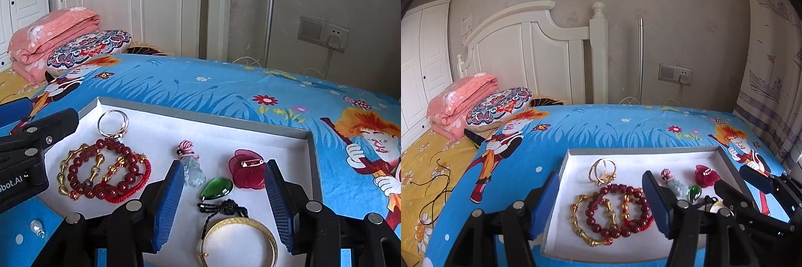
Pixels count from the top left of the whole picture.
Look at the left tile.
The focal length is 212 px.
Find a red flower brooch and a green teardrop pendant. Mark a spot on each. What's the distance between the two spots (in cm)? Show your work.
Red flower brooch: pixel (247, 167), depth ≈ 18.9 cm
Green teardrop pendant: pixel (218, 188), depth ≈ 18.7 cm
Difference across the image ≈ 3.3 cm
Depth difference = 18.9 - 18.7 = 0.2 cm
Straight-line distance = sqrt(difference across the image^2 + depth difference^2) = sqrt(3.3^2 + 0.2^2) = 3.3 cm
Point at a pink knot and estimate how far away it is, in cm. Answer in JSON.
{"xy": [191, 166], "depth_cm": 19.9}
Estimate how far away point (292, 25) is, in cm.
66.6
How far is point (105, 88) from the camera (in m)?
0.350
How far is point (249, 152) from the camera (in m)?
0.207
